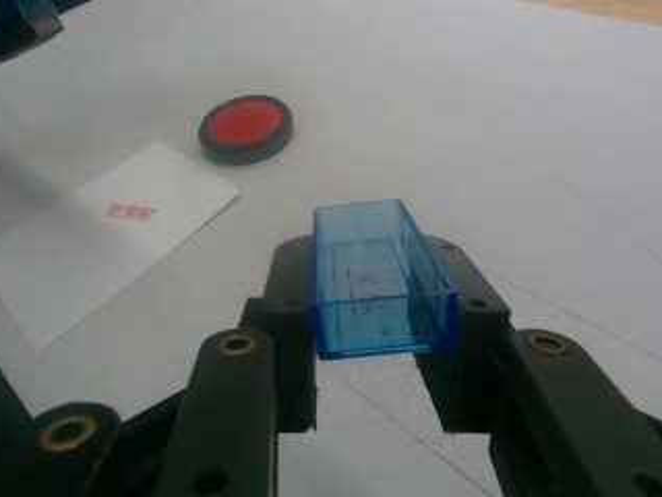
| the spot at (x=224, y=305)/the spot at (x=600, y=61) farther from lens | spot at (x=600, y=61) |
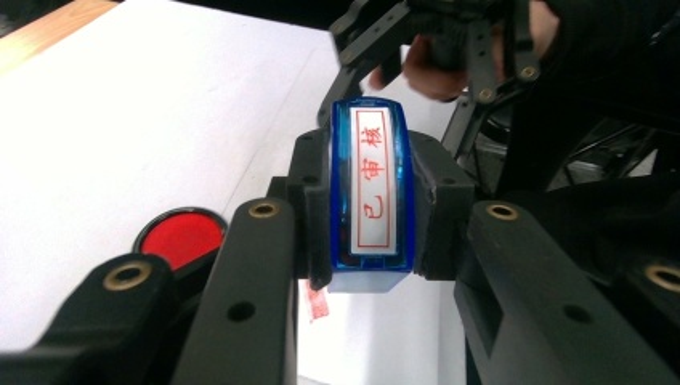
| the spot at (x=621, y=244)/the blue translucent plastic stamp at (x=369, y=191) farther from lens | spot at (x=621, y=244) |
